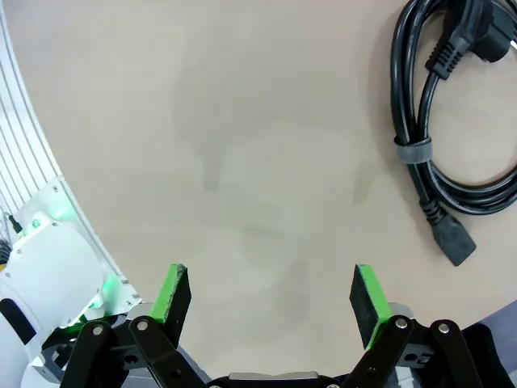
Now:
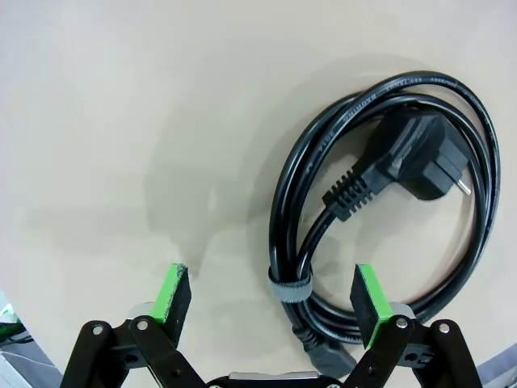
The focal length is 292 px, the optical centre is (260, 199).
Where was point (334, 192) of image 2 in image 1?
[432, 58]
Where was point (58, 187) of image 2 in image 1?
[184, 102]
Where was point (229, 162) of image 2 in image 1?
[346, 51]
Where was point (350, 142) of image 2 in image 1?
[430, 28]
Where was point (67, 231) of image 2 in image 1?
[194, 146]
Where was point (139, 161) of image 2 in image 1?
[268, 61]
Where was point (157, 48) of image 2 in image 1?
out of view
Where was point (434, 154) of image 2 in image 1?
[491, 19]
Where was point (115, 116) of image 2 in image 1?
[241, 28]
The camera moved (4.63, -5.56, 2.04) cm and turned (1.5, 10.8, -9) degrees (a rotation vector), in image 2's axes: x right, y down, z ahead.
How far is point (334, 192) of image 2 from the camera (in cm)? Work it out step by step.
In image 1: (432, 58)
Lens distortion: too large to triangulate
Estimated depth ~ 12.0 cm
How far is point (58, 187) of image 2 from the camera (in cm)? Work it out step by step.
In image 1: (184, 102)
Lens distortion: too large to triangulate
Estimated depth ~ 13.5 cm
